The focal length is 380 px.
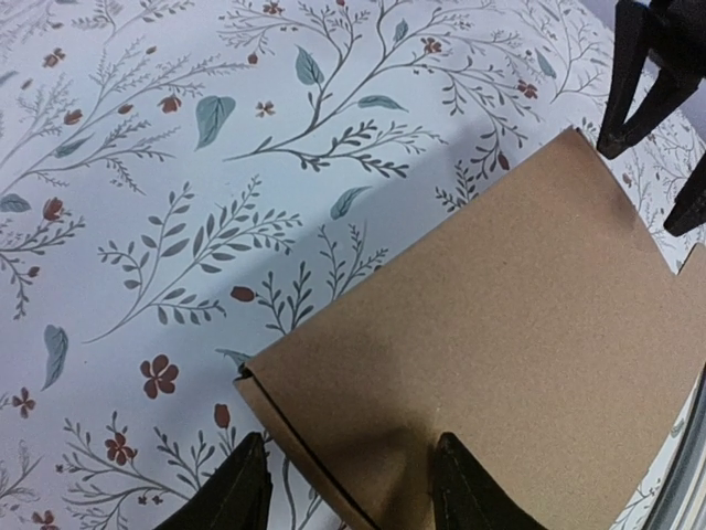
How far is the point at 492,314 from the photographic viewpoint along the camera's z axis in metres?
0.110

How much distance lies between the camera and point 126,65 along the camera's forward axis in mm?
165

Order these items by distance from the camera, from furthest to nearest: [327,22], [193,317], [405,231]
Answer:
[327,22] > [405,231] > [193,317]

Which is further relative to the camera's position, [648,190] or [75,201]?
[648,190]

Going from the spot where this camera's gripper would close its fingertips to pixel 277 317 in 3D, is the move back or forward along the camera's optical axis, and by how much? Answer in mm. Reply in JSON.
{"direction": "forward", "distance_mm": 54}

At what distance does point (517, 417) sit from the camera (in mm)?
102

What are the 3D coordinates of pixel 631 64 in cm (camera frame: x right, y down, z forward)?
(12.5, -8.6, 11.9)

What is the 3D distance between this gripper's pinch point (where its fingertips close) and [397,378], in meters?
0.025

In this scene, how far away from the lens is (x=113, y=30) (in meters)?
0.171

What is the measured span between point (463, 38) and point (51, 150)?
268 mm

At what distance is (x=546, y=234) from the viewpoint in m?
0.124

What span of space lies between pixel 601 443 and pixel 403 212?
0.131 metres

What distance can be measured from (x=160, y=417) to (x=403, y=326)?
0.101 metres

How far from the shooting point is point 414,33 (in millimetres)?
218

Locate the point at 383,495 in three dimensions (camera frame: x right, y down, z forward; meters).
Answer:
(0.009, 0.063, 0.087)

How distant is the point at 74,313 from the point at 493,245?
0.540ft

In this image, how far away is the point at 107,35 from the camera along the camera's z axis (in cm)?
16.9

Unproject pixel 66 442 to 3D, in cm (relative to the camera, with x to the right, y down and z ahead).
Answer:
(-11.6, 7.5, 11.1)

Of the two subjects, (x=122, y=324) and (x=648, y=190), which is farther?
(x=648, y=190)

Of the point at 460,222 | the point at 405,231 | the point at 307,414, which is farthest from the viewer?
the point at 405,231

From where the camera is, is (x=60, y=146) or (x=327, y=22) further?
(x=327, y=22)

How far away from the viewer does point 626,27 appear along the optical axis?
0.114m

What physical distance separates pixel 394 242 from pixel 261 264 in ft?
0.194

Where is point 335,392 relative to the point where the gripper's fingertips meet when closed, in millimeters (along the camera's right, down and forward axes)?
(-4, -18, 1)

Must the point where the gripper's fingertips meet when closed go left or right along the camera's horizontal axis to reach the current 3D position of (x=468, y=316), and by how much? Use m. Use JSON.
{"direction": "right", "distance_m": 0.035}

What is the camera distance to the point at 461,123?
0.201 m
